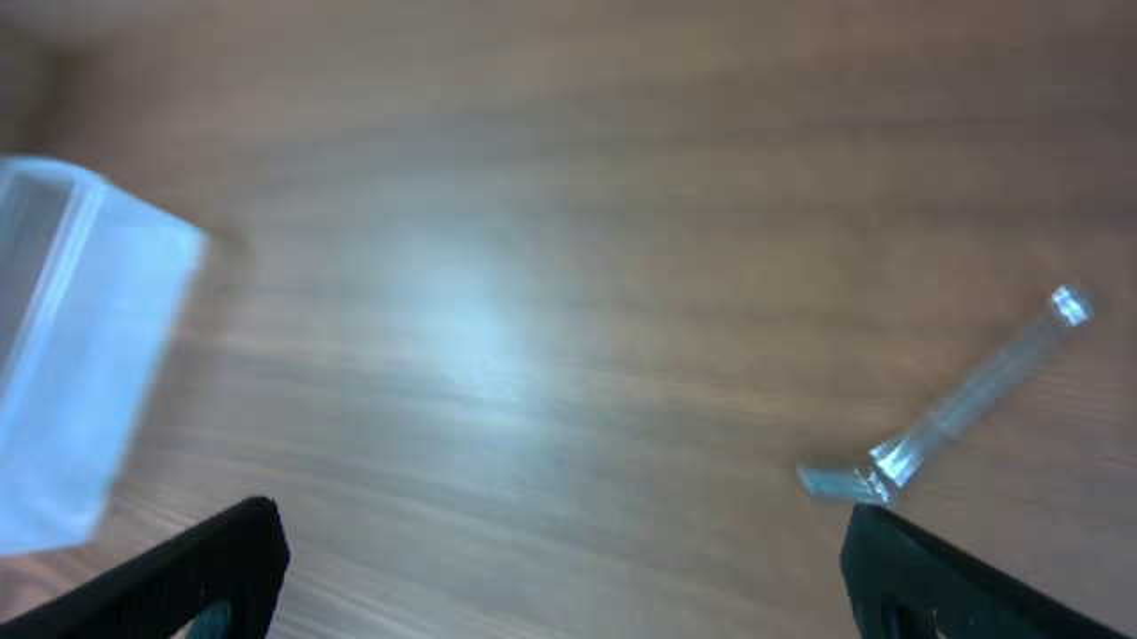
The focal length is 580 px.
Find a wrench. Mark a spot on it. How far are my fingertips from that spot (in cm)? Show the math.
Where the fingertips would meet: at (562, 529), depth ≈ 9.5 cm
Wrench: at (866, 481), depth ≈ 26.0 cm
Forward = object depth − fingertip depth = 26.0 − 9.5 = 16.5 cm
Right of the fingertips ≈ 13.7 cm
Down from the fingertips ≈ 4.0 cm
Total distance = √(forward² + right² + down²) = √(16.5² + 13.7² + 4.0²) = 21.8 cm
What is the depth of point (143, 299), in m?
0.485
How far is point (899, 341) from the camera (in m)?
0.269
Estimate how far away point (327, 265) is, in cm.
44.7
